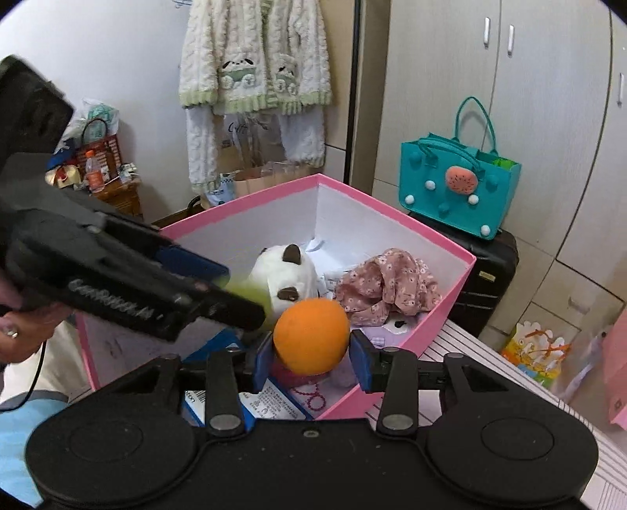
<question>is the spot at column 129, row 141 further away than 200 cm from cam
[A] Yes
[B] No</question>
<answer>B</answer>
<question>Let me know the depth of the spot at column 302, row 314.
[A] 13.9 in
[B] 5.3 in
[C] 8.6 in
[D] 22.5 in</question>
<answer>B</answer>
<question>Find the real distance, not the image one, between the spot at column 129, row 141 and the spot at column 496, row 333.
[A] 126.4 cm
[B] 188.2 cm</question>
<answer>B</answer>
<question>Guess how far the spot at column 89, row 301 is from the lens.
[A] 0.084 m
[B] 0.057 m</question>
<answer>A</answer>
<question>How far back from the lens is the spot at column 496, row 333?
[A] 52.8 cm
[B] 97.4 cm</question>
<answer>B</answer>
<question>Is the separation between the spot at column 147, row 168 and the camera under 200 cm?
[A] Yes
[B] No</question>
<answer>A</answer>
